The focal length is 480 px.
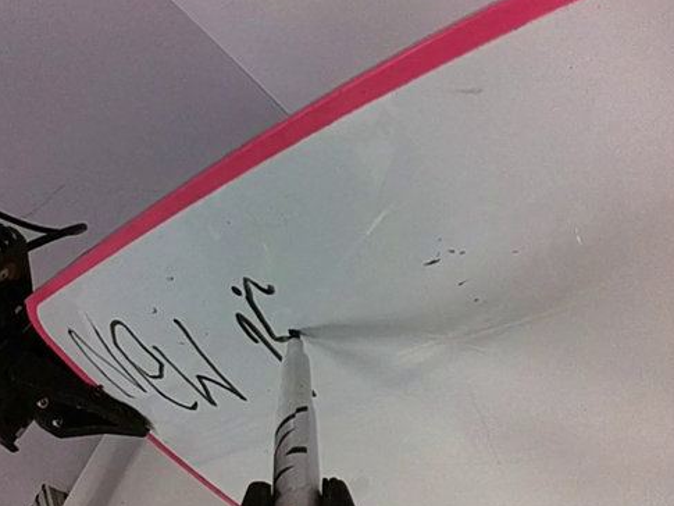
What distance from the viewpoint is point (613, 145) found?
9.2 centimetres

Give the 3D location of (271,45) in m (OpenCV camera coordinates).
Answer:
(-0.093, -0.308, 0.660)

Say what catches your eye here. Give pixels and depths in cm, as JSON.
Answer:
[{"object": "marker", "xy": [293, 423], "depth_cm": 10.8}]

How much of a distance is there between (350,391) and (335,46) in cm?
53.3

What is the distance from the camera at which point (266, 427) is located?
19.6 centimetres

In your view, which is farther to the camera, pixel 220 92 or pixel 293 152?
pixel 220 92

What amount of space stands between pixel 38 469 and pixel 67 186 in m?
0.456

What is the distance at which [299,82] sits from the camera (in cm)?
71.3

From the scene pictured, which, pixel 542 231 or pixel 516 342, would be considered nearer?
pixel 542 231

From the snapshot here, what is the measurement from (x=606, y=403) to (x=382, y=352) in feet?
0.262

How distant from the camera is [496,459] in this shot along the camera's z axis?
0.559 ft

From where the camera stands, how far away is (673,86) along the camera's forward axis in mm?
80

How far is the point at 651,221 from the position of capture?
100 millimetres

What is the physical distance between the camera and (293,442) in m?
0.102

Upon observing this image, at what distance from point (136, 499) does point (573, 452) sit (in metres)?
0.545

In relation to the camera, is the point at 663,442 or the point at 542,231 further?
the point at 663,442

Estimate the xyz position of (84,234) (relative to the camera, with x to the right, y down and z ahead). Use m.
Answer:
(-0.368, -0.028, 0.632)

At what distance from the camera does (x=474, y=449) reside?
0.557 ft
